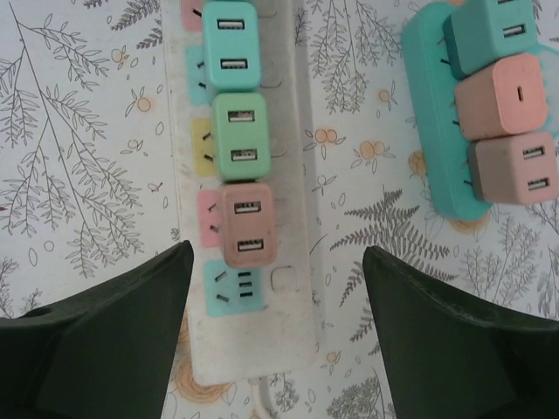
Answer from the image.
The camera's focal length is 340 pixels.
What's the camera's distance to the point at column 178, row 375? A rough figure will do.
approximately 0.23 metres
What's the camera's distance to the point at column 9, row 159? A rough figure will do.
approximately 0.21 metres
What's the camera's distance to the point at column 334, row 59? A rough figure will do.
approximately 0.25 metres
